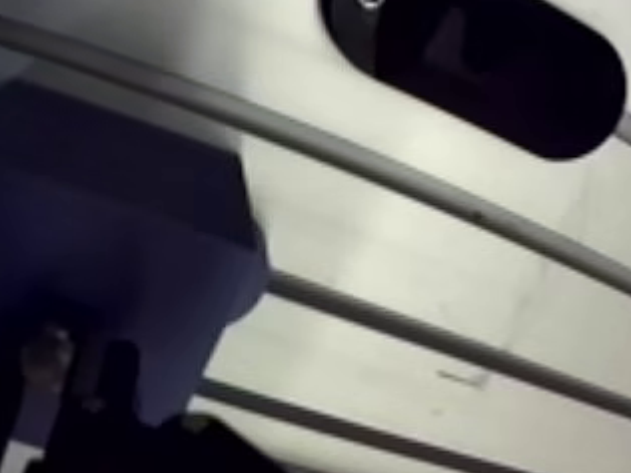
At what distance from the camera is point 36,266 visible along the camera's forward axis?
16.7 centimetres

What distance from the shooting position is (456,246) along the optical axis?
260 millimetres

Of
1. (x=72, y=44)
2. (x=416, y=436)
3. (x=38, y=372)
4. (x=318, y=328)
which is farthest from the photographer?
(x=416, y=436)

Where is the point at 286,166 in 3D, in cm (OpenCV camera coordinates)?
(-0.9, -2.2, 24.0)

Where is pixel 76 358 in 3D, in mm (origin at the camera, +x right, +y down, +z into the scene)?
(-53, 27, 163)

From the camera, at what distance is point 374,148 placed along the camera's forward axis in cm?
24.0

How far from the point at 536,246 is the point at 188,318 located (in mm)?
144

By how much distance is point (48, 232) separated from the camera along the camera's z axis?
164 mm

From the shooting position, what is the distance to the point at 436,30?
0.216 metres

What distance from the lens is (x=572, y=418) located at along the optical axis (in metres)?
0.304

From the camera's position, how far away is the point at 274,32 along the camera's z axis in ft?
0.724

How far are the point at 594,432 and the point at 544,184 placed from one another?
0.123 m

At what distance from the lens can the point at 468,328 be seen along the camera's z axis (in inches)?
10.84

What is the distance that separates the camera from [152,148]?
20.7 centimetres

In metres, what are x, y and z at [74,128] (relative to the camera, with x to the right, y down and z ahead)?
(-0.064, -0.029, 0.197)

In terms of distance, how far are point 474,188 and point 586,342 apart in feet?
0.281

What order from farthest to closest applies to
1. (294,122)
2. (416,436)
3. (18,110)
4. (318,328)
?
1. (416,436)
2. (318,328)
3. (294,122)
4. (18,110)

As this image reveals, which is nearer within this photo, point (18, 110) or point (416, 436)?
point (18, 110)

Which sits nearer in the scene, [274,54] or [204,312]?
[204,312]

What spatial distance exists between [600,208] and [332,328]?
0.106 meters

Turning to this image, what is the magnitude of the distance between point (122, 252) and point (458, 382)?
16.2 centimetres

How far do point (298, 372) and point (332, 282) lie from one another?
38mm
